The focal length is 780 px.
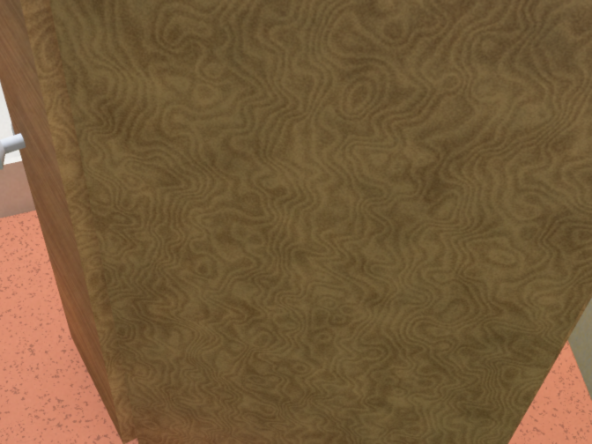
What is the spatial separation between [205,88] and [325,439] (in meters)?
0.34

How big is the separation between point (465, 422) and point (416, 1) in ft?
1.10

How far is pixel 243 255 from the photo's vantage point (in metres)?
0.46

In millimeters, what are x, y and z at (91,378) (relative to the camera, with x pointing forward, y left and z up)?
(713, 189, -145)

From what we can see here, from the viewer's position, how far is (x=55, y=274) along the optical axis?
657mm

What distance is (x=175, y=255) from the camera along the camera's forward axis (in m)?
0.47

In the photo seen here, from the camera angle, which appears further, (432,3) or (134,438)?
(134,438)

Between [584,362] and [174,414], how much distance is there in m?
0.61

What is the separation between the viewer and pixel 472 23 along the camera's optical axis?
32.4cm

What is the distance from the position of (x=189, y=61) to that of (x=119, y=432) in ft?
1.34

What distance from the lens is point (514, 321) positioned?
463mm

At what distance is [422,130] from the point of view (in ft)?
1.21

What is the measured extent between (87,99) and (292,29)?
11.6cm

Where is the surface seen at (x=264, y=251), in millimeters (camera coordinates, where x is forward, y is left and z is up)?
(453, 18, -17)

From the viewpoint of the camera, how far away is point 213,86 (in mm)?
369

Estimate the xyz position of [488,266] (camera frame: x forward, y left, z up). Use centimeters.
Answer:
(43.1, -10.5, -2.4)

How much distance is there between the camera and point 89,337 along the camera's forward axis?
23.58 inches

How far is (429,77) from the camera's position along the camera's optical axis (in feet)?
1.14

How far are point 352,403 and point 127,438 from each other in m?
0.22
